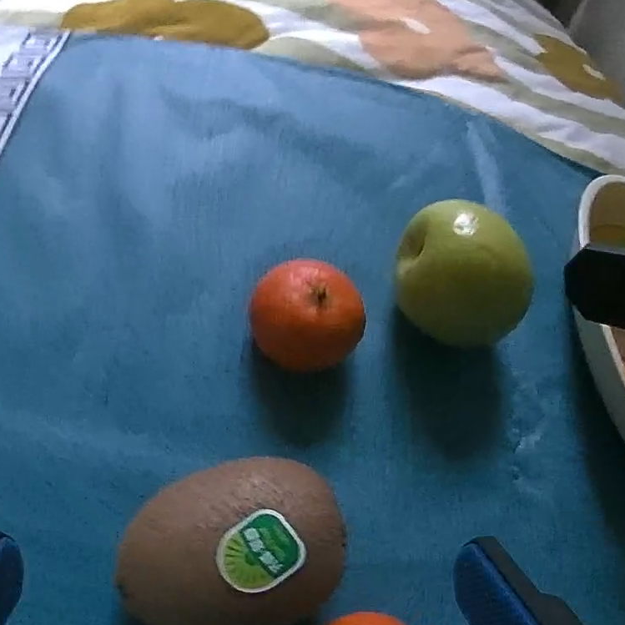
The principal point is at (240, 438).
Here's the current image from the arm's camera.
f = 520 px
(1) In the camera's frame, with x right, y down, z forward, what is the (x, y, z) position of the green sticker in cm?
Solution: (-0.2, 3.8, 12.0)
